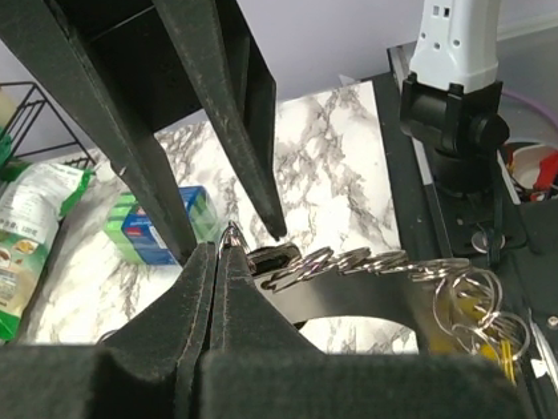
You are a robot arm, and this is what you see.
Question: what is distance of point (8, 99) to the camera
Use cm. Return JSON.
Answer: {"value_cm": 72.2}

Question: Straight-line distance, point (215, 101) to point (282, 334) (cm)? Return JSON.
Answer: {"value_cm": 8.9}

Question: what depth is point (132, 264) at
Use cm. Return JSON.
Answer: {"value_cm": 66.1}

Question: the camera and point (215, 101) less than 30cm apart? Return JSON.
Answer: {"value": true}

Question: Find the distance between point (282, 334) and the camera. Use cm. Return JSON.
Answer: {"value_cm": 8.5}

